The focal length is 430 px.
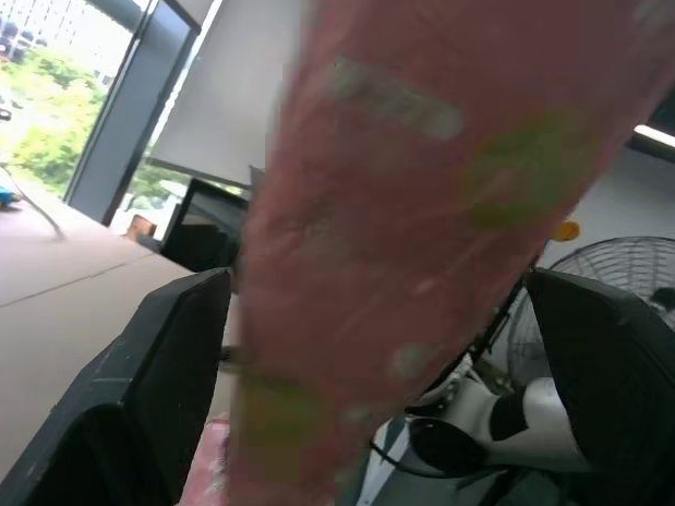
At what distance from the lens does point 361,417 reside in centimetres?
10.4

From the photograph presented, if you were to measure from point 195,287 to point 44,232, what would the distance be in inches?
26.55

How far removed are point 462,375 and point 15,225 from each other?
0.623 m

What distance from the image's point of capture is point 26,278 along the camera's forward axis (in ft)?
1.596

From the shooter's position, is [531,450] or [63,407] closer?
[63,407]

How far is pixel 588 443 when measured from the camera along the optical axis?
0.255 feet

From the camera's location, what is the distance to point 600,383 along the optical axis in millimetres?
74

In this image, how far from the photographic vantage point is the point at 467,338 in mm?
97

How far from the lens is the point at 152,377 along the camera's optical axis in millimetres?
63

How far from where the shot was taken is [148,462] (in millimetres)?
62

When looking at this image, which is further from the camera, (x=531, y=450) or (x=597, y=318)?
(x=531, y=450)

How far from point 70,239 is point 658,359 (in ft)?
2.423

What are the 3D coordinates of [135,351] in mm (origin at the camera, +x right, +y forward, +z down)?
(-30, 64, 15)

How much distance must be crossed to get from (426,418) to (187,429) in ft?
0.993

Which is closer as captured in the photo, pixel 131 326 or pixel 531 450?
pixel 131 326

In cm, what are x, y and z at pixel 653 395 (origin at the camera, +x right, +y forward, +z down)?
(4.7, 6.3, 2.1)

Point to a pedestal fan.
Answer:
[629,284]

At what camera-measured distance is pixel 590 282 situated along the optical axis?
3.35 inches
